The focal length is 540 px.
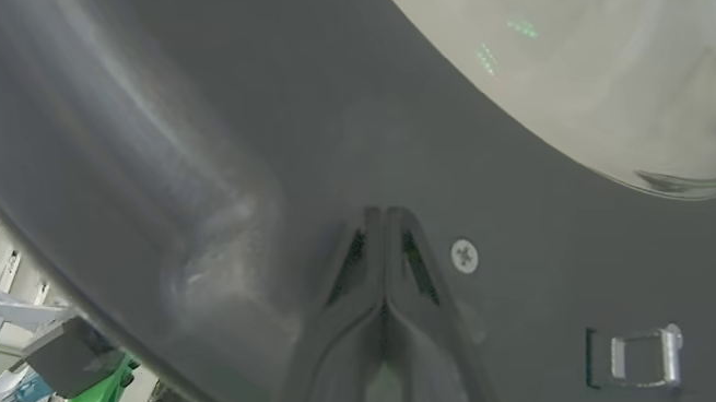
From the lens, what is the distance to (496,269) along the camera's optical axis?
5.35 inches

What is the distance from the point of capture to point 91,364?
24.1cm

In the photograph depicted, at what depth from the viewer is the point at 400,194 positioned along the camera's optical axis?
128 millimetres

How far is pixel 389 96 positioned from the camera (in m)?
0.137

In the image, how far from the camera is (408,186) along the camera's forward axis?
130 millimetres

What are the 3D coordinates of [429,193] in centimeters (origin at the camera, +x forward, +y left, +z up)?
(13.3, -1.7, 0.2)

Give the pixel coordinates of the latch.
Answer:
[642,356]

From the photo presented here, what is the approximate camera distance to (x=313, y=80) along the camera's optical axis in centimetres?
12.7

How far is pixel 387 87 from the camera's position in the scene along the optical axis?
0.137 meters

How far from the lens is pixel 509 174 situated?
148 millimetres

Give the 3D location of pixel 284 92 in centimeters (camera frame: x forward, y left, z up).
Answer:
(12.2, 1.7, 2.5)
